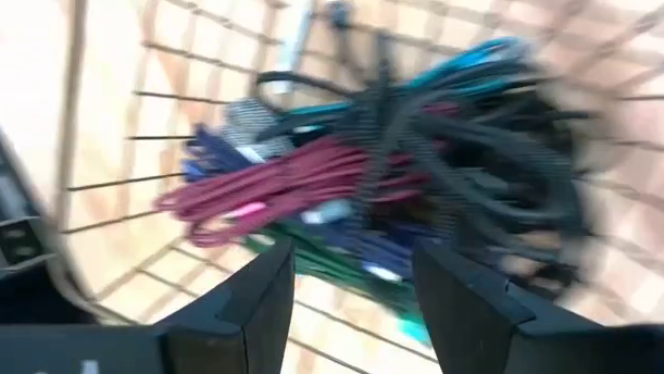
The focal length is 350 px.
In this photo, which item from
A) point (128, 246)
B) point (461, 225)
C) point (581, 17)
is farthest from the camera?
point (128, 246)

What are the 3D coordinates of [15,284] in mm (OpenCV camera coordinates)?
(-286, 88, 310)

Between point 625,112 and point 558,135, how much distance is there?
48 millimetres

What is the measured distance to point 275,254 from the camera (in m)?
0.090

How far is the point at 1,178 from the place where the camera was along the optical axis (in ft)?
1.062

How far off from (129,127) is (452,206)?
0.881 ft

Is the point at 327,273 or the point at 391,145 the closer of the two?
the point at 391,145

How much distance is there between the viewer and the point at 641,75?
204 mm

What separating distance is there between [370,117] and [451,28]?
87 millimetres

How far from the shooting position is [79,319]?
0.351 metres

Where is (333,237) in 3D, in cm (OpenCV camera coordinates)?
(0.1, 3.0, 21.1)

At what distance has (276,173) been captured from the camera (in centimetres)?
20.2

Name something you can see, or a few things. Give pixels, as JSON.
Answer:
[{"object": "cables", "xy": [415, 134]}]

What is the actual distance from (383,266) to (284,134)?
98 mm

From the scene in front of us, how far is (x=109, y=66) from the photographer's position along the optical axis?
292 mm

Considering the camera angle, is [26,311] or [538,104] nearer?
[538,104]

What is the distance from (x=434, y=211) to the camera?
0.190 m

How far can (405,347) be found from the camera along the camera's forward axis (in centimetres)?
26.9
